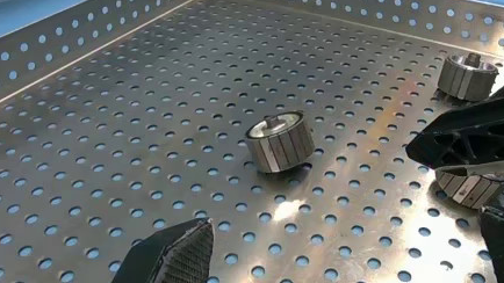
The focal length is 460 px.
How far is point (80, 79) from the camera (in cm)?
34.8
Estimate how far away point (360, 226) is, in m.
0.23
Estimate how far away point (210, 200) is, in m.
0.25
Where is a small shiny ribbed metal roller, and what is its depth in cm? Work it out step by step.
Position in the image: (278, 142)
Edges: (251, 153), (309, 130)
Span in pixels = sqrt((309 - 251)**2 + (153 - 130)**2) = 62 px
Physical span ~ 3.4 cm
Distance from the camera = focal length * physical span / span in pixels = 460 * 3.4 / 62 = 25.2 cm
